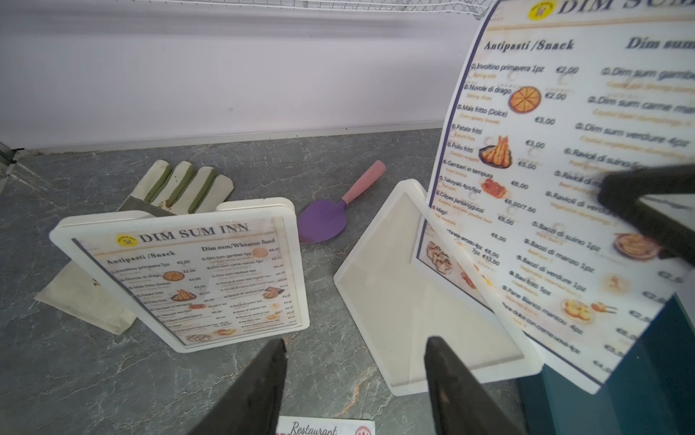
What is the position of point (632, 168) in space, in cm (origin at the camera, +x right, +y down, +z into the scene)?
(13.2, -2.0, 11.3)

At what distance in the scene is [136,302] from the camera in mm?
232

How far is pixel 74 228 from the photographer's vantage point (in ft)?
0.56

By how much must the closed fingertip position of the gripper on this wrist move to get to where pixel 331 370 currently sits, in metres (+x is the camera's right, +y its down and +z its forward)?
(-0.026, 0.148, 0.236)

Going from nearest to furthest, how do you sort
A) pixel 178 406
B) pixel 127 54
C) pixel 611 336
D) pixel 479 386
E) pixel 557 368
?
1. pixel 479 386
2. pixel 611 336
3. pixel 557 368
4. pixel 178 406
5. pixel 127 54

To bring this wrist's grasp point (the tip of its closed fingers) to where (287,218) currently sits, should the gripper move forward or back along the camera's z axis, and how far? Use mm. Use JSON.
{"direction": "forward", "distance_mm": 109}

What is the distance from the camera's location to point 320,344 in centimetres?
34.4

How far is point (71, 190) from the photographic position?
40.9 centimetres

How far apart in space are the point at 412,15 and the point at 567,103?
38.8 centimetres

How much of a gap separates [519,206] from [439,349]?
0.12 metres

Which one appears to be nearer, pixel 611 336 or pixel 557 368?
pixel 611 336

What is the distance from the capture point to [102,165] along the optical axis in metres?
0.44

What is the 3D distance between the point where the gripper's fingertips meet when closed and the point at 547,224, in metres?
0.14

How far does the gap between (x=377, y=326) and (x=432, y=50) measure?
1.557ft

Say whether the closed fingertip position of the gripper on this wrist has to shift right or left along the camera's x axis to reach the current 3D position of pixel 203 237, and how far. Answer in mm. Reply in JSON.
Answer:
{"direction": "left", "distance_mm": 119}

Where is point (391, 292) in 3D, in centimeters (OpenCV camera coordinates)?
(4.7, 8.4, 28.0)

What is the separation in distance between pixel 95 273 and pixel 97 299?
0.20 meters

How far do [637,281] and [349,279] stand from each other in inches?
10.83

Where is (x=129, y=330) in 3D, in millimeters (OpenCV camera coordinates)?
(-296, 145, 325)

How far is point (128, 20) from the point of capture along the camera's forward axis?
341 mm

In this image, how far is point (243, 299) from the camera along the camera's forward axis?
267 mm

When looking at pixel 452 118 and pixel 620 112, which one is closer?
pixel 620 112

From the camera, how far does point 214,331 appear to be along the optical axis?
299 millimetres

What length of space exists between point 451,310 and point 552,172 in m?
0.13

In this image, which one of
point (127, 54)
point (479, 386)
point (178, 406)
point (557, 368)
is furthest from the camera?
point (127, 54)

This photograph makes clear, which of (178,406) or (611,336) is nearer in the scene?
(611,336)

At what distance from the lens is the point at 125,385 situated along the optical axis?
297 mm
